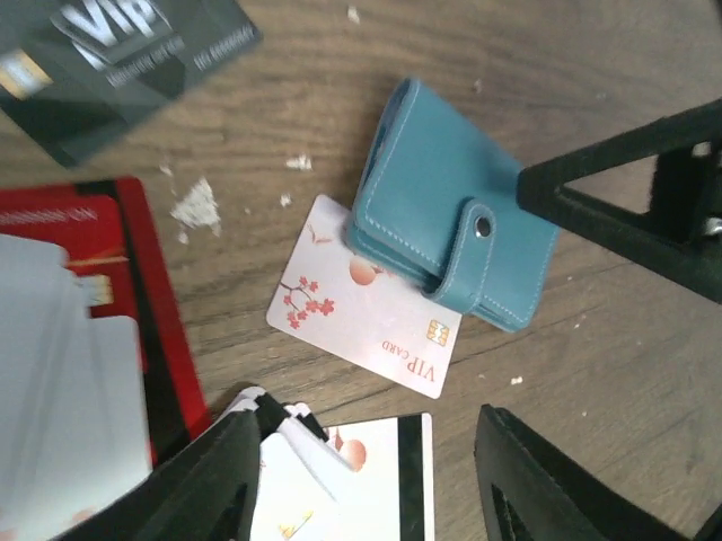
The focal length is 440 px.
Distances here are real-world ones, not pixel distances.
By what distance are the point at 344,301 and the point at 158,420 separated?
75 mm

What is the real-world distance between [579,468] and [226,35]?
16.6cm

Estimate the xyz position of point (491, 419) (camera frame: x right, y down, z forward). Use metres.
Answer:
(0.024, 0.028, 0.084)

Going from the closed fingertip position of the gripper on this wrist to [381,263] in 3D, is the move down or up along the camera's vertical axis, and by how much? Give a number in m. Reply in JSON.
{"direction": "up", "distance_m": 0.039}

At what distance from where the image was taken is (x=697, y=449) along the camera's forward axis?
1.050 feet

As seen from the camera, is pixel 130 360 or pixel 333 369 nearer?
pixel 130 360

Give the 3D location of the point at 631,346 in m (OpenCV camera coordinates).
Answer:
(0.172, 0.047, 0.284)

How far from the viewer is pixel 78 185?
0.13 m

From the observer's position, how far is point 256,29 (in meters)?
0.16

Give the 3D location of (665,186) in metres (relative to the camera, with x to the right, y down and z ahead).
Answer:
(0.140, -0.041, 0.204)

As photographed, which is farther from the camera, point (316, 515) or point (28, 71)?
point (316, 515)

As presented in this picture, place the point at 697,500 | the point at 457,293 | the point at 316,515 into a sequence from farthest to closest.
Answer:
the point at 697,500, the point at 457,293, the point at 316,515

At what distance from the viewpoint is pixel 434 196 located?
0.18 metres

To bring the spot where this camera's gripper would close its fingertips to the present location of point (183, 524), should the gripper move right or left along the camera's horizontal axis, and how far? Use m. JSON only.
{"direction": "left", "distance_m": 0.024}

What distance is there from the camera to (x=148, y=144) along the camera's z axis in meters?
0.14

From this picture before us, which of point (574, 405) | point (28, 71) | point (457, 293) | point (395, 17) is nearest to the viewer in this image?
point (28, 71)

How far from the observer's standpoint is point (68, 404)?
11.6cm

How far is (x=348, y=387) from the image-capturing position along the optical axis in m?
0.17

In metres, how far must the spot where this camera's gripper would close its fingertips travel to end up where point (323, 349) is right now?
0.07

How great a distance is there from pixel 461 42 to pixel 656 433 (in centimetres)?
27.4

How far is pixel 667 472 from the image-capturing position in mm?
293

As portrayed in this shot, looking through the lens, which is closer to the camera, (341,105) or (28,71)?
(28,71)

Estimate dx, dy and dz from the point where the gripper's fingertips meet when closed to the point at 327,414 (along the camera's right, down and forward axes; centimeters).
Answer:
(-1.4, 1.7, 6.7)

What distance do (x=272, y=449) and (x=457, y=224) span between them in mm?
109

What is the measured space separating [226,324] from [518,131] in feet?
0.62

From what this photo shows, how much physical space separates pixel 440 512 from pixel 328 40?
0.663ft

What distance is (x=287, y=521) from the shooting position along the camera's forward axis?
0.463 feet
